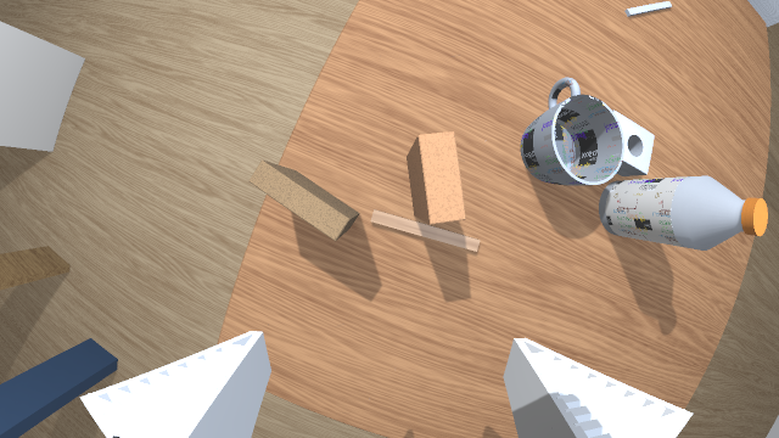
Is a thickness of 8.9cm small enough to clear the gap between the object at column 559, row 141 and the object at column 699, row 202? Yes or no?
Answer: No.
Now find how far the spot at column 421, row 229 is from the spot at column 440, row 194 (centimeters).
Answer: 12.4cm.
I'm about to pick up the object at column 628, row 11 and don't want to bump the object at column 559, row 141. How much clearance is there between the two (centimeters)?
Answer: 21.7cm.
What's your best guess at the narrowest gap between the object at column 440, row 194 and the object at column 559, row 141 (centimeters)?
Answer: 9.7cm.
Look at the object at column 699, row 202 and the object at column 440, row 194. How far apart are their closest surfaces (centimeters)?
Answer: 20.2cm.
